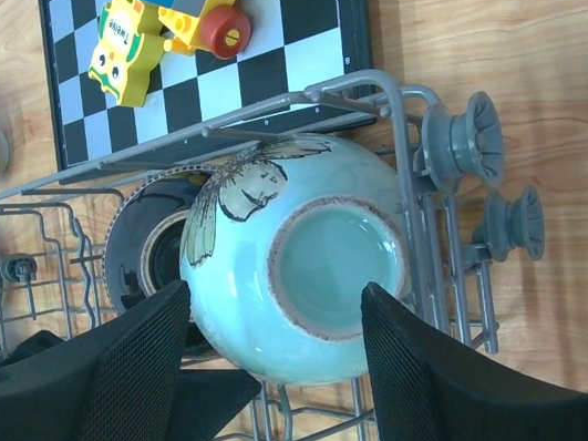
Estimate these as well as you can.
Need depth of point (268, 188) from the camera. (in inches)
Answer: 7.2 in.
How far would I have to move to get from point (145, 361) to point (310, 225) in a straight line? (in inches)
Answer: 3.2 in.
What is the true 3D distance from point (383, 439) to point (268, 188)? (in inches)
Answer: 4.0 in.
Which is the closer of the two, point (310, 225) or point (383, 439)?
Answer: Point (383, 439).
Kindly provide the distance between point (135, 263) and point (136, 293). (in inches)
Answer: 0.6 in.
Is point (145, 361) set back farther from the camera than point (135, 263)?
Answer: Nope.
